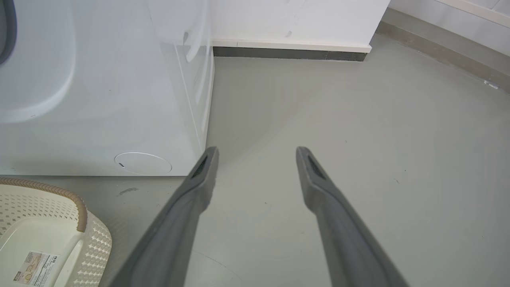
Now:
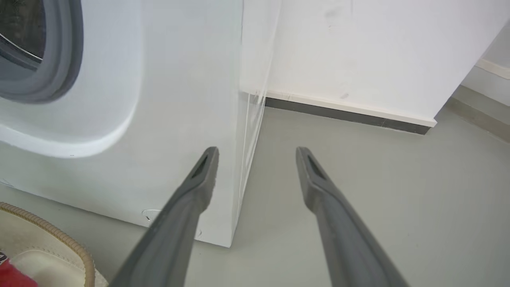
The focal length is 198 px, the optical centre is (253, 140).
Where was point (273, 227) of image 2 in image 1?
[235, 156]
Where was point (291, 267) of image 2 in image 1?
[252, 181]
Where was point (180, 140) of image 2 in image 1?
[119, 75]
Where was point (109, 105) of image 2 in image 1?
[51, 58]
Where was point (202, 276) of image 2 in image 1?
hidden
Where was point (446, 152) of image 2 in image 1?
[380, 73]
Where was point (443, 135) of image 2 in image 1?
[379, 59]
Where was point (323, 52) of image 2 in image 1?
out of view
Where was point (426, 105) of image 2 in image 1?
[359, 33]
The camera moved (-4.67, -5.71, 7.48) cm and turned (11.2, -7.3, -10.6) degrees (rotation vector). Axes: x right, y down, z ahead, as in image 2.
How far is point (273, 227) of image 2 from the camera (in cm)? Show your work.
In image 1: (235, 156)
Lens distortion: small
Corrected for the turn = (235, 156) rotated by (-11.2, 7.3, 10.6) degrees = (254, 194)
Parallax in y = 194 − 227 = -33 px
Pixels from centre = 194 − 140 = 54 px
Depth = (focal length × move down − pixels from centre × move ahead) ÷ parallax = (198 × (-5.71) − 54 × 7.48) ÷ (-33) = (-1130.58 − 403.92) ÷ (-33) = -1534.5 ÷ (-33) = 46.5 cm
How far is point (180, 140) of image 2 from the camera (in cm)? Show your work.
In image 1: (119, 75)
Lens distortion: small
Corrected for the turn = (119, 75) rotated by (-11.2, 7.3, 10.6) degrees = (167, 100)
Parallax in y = 100 − 140 = -40 px
Pixels from centre = 100 − 140 = -40 px
Depth = (focal length × move down − pixels from centre × move ahead) ÷ parallax = (198 × (-5.71) − (-40) × 7.48) ÷ (-40) = (-1130.58 − (-299.2)) ÷ (-40) = -831.38 ÷ (-40) = 20.8 cm
